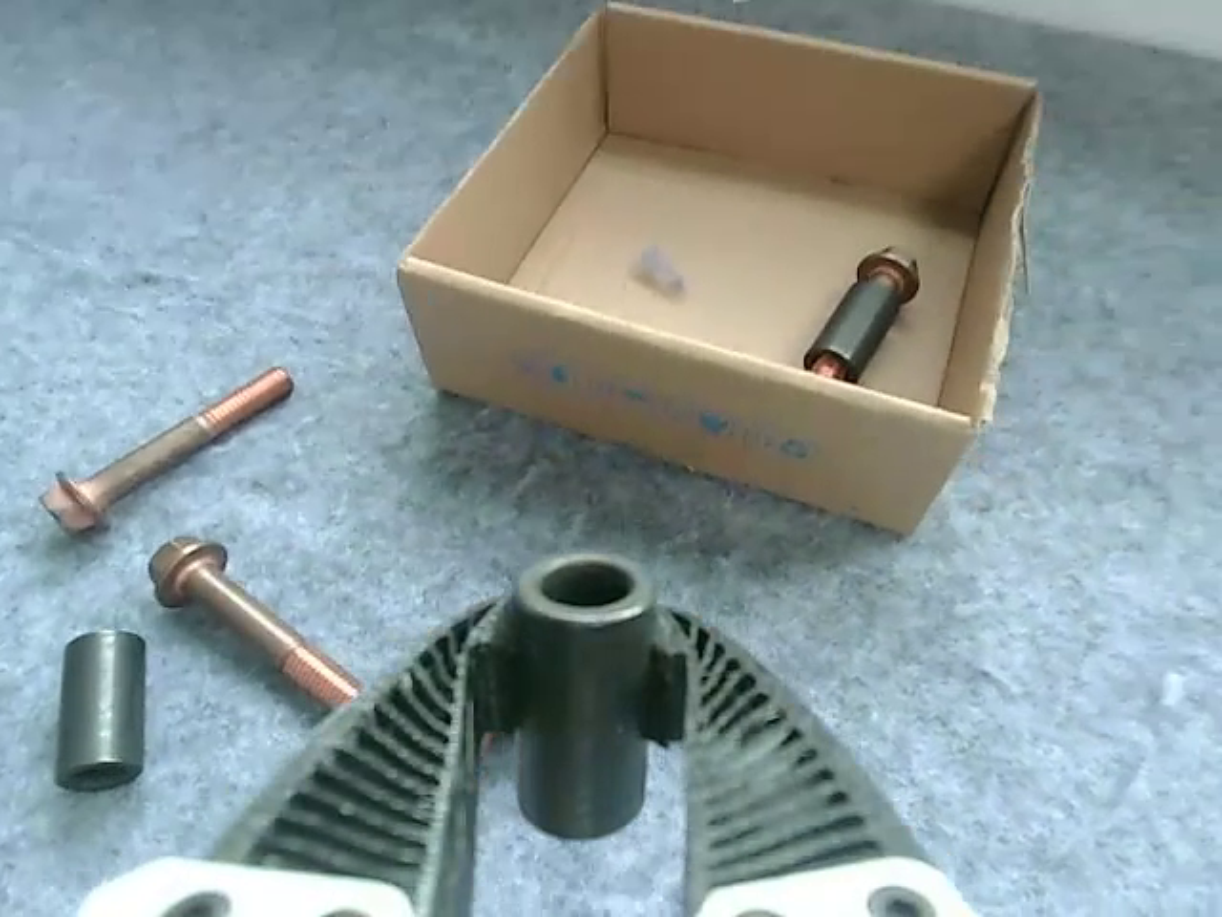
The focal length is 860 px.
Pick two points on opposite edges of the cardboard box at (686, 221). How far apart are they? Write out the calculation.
Real size ≈ 15.8 cm
Edge pixels: (482, 159), (1008, 320)
Size in pixels = √((1008 − 482)² + (320 − 159)²) = 550 px
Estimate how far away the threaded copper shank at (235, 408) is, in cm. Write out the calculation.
Real size ≈ 2.8 cm
Edge pixels: (206, 426), (289, 376)
Size in pixels = √((289 − 206)² + (426 − 376)²) = 97 px
Distance from the camera = focal length × real size ÷ size in pixels = 860 × 2.8 ÷ 97 = 24.8 cm
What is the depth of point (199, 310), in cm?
29.5
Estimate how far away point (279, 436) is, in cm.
26.4
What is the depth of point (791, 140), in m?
0.32
